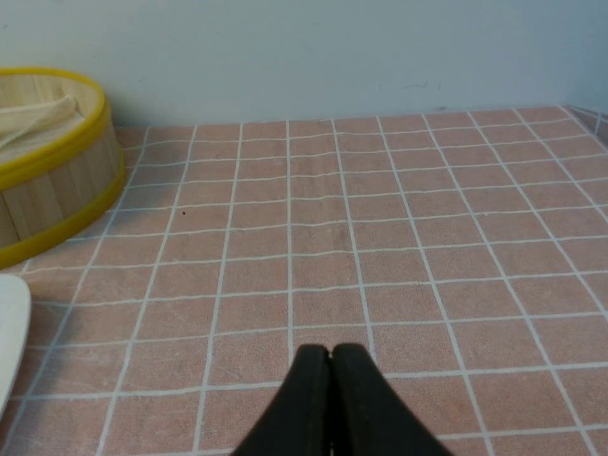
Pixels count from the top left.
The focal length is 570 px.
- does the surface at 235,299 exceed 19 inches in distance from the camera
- no
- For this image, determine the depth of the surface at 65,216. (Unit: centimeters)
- approx. 43 centimeters
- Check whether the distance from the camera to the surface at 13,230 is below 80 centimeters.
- yes
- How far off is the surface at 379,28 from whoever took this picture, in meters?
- approx. 0.55 meters
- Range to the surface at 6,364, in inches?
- approx. 12 inches
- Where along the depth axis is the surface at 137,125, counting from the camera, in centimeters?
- approx. 60 centimeters
